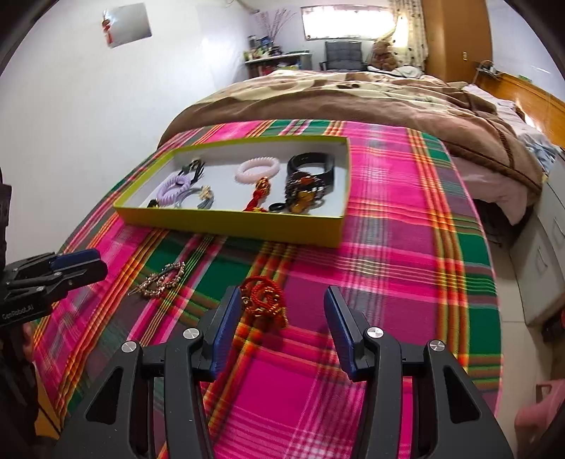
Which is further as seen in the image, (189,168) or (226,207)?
(189,168)

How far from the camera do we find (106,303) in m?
0.159

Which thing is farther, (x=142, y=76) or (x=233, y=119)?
(x=142, y=76)

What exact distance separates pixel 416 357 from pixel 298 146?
10.18 inches

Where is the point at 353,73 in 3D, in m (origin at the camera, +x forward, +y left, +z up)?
(1.060, -0.473, 1.062)

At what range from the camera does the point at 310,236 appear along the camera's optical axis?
164 mm

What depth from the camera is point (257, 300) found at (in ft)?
0.407

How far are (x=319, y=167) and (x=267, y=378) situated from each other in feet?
0.737

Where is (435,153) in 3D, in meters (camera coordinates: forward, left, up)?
(0.252, -0.235, 0.127)

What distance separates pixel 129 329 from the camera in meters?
0.139

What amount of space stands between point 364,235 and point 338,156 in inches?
4.82

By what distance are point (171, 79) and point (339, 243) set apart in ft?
6.459

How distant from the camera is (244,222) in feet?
0.563

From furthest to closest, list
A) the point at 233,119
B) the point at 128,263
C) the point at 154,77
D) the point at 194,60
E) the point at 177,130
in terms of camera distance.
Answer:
the point at 194,60
the point at 154,77
the point at 177,130
the point at 233,119
the point at 128,263

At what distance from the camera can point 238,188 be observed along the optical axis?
0.803ft

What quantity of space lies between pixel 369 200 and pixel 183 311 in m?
0.196

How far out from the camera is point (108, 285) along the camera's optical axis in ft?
0.578

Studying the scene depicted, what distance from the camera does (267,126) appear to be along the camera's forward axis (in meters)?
0.385

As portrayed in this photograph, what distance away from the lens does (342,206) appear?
198 millimetres

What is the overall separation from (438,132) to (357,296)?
2.299ft

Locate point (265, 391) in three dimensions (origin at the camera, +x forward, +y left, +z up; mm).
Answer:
(104, 9, -91)

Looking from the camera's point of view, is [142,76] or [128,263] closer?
[128,263]

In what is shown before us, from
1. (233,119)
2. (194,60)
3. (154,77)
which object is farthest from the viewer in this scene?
(194,60)
